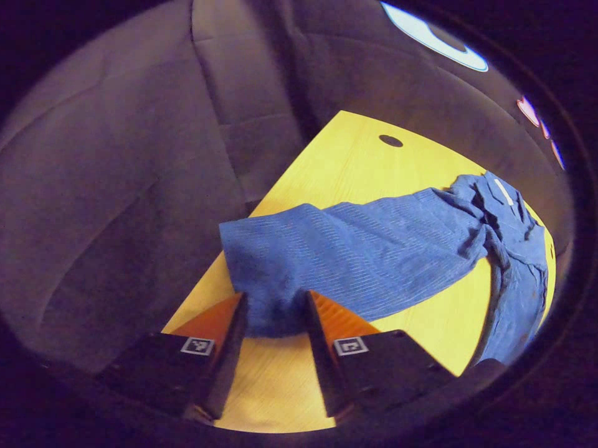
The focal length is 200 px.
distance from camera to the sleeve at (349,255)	18.8 cm
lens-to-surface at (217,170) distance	54.9 cm
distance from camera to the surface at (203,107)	39.1 cm
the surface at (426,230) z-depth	21.3 cm
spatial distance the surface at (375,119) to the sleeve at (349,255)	45.9 cm
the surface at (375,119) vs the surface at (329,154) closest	The surface at (329,154)
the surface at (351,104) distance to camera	42.7 cm
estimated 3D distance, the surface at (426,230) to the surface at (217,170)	56.0 cm
